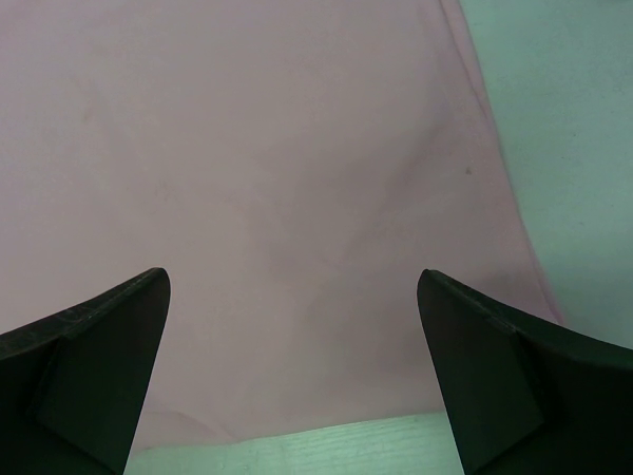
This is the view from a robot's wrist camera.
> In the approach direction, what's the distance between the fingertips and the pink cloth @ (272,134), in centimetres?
15.5 centimeters
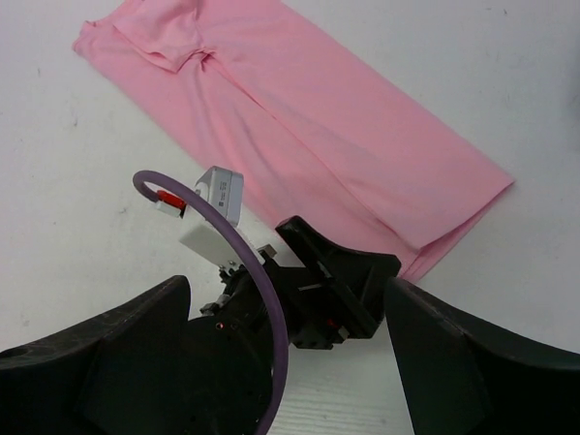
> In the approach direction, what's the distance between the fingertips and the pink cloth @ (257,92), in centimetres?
35.2 centimeters
